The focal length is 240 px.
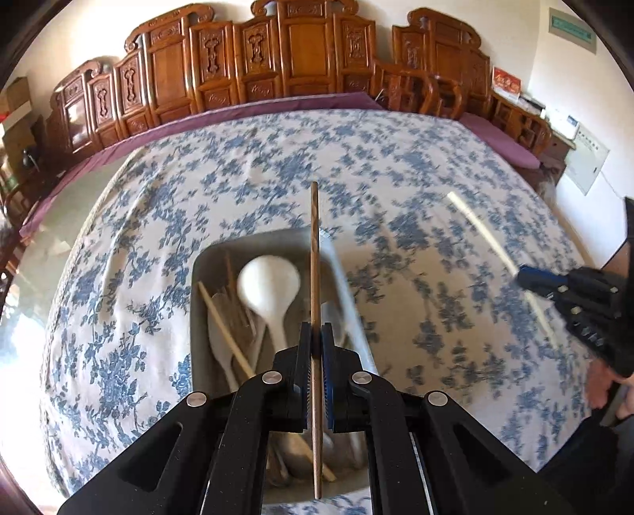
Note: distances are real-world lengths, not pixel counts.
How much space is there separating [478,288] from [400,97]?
35.78 inches

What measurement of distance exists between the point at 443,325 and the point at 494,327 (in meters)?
0.070

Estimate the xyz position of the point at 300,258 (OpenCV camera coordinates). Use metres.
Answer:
(-0.015, -0.010, 0.233)

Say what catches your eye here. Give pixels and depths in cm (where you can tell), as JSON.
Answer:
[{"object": "grey utensil box", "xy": [198, 317], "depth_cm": 17.5}, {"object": "pale chopstick", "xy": [224, 329], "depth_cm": 17.9}, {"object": "dark brown chopstick", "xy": [315, 254]}, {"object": "white ladle", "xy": [270, 283], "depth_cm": 19.4}]

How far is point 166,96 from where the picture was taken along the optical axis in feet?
2.736

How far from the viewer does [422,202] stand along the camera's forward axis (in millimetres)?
324

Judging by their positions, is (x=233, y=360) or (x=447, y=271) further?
(x=447, y=271)

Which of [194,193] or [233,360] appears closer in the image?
[233,360]

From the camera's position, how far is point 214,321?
188 mm

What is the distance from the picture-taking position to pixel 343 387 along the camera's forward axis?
72mm

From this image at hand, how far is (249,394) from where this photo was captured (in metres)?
0.067

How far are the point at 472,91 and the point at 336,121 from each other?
125.7cm

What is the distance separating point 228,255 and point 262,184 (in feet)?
0.559

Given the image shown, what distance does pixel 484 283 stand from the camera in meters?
0.245

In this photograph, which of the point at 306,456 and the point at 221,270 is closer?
the point at 306,456

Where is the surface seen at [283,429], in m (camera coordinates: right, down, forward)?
(-0.010, 0.050, 0.064)

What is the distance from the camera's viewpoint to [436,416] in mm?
55

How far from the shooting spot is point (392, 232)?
0.943ft
